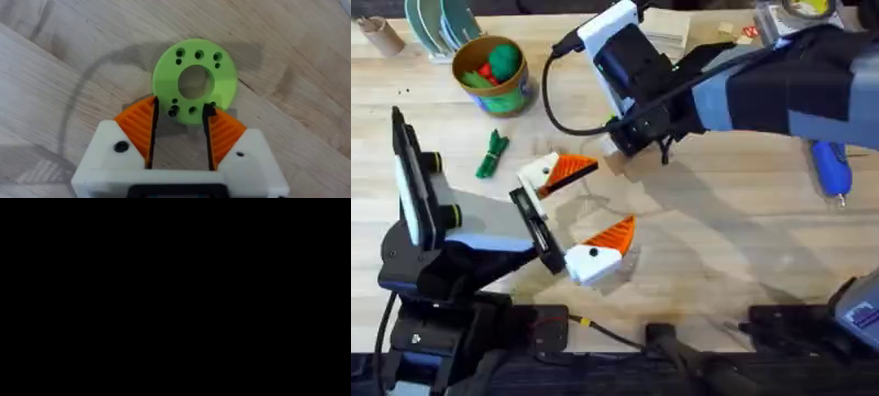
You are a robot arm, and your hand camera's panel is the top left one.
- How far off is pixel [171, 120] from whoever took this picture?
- I'd say 0.225 m.
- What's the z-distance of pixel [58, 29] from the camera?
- 0.201 m from the camera.
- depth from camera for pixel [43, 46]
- The camera is 0.202 m from pixel [43, 46].
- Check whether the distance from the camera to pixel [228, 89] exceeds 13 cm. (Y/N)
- Y.
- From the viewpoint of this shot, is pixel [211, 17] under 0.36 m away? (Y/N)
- Y.
